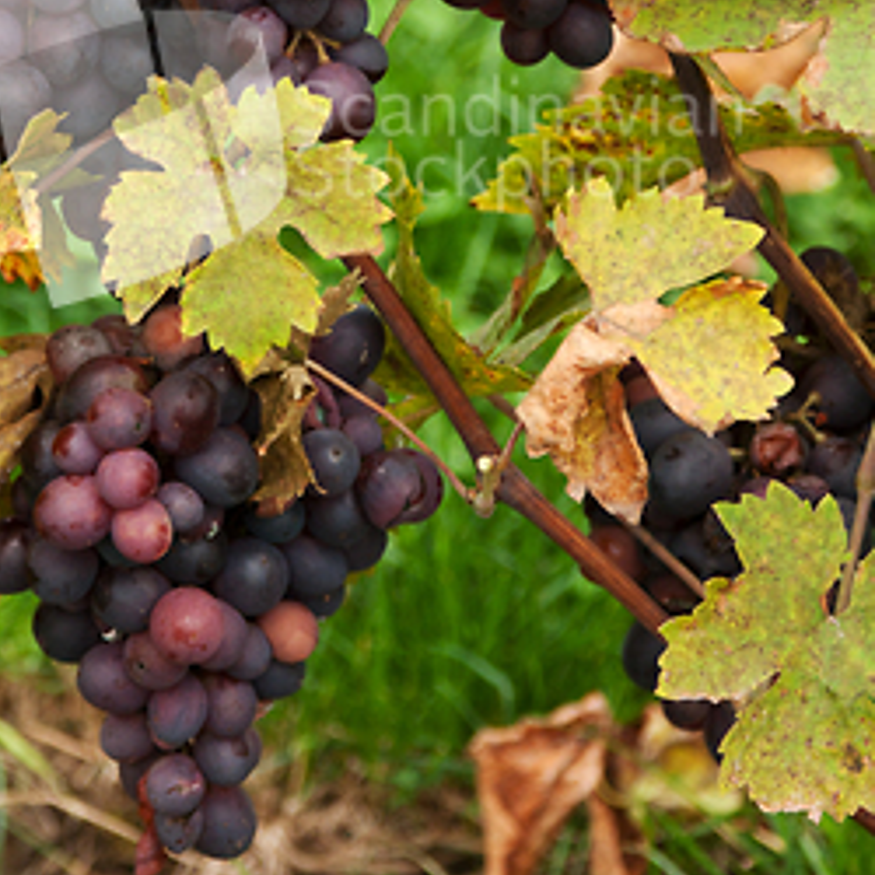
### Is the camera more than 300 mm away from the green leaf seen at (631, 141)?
Yes.

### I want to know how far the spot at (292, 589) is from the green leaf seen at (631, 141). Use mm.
Straight line: 184 mm.

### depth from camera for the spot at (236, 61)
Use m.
It's roughly 0.656 m from the lens.

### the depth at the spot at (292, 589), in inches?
The camera is 28.0 in from the spot at (292, 589).

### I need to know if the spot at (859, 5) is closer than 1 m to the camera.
Yes.

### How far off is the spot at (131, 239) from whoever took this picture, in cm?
Maybe 63.4 cm.

